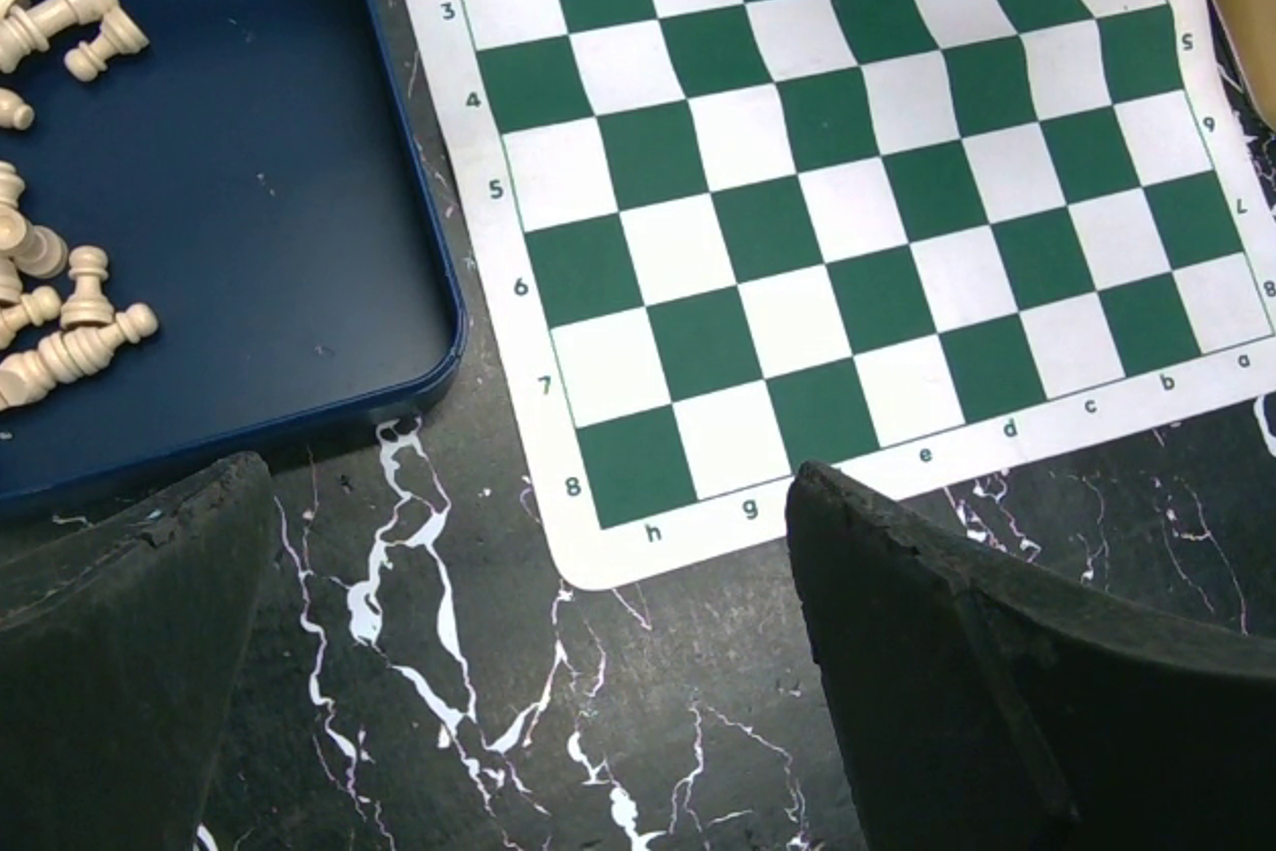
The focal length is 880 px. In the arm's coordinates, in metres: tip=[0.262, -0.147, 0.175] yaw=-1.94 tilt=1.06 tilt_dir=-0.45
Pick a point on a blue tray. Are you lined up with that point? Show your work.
Blue tray: at (224, 165)
Spot straight below the gripper: (465, 503)
Gap right in the picture ≈ -0.089 m
Gap up in the picture ≈ 0.118 m
Picture right, in the arm's axes = (cos(yaw), sin(yaw)) = (cos(-1.94), sin(-1.94)) = (-0.361, -0.933)
Picture up, in the arm's axes = (-sin(yaw), cos(yaw)) = (0.933, -0.361)
Move = gap right × picture right + gap up × picture up = -0.089 × (-0.361, -0.933) + 0.118 × (0.933, -0.361) = (0.142, 0.040) m
Target = tip + move = (0.262, -0.147) + (0.142, 0.040) = (0.404, -0.107) m
Distance to move = √(0.142² + 0.040²) = 0.148 m
Lined up (within 0.02 m)? 0.148 ≥ 0.02, so no
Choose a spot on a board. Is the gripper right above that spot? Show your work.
Board: at (876, 232)
Spot straight below the gripper: (465, 503)
Gap right in the picture ≈ 0.157 m
Gap up in the picture ≈ 0.106 m
Picture right, in the arm's axes = (cos(yaw), sin(yaw)) = (cos(-1.94), sin(-1.94)) = (-0.361, -0.933)
Picture up, in the arm's axes = (-sin(yaw), cos(yaw)) = (0.933, -0.361)
Move = gap right × picture right + gap up × picture up = 0.157 × (-0.361, -0.933) + 0.106 × (0.933, -0.361) = (0.042, -0.185) m
Target = tip + move = (0.262, -0.147) + (0.042, -0.185) = (0.304, -0.332) m
Distance to move = √(0.042² + (-0.185)²) = 0.190 m
Lined up (within 0.02 m)? 0.190 ≥ 0.02, so no
